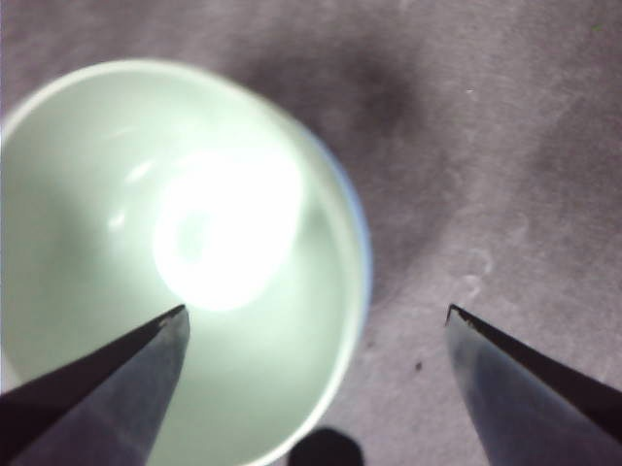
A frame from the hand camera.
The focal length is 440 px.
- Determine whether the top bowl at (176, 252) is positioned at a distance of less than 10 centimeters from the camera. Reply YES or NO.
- NO
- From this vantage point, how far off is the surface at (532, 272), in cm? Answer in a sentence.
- The distance from the camera to the surface at (532, 272) is 19.2 centimeters.
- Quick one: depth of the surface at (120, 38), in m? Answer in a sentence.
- The estimated depth of the surface at (120, 38) from the camera is 0.230 meters.
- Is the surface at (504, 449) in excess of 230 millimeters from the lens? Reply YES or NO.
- NO
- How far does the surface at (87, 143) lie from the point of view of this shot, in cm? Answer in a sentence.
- The camera is separated from the surface at (87, 143) by 17.6 centimeters.
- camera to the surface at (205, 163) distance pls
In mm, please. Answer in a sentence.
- Seen from the camera, the surface at (205, 163) lies at a depth of 201 millimeters.
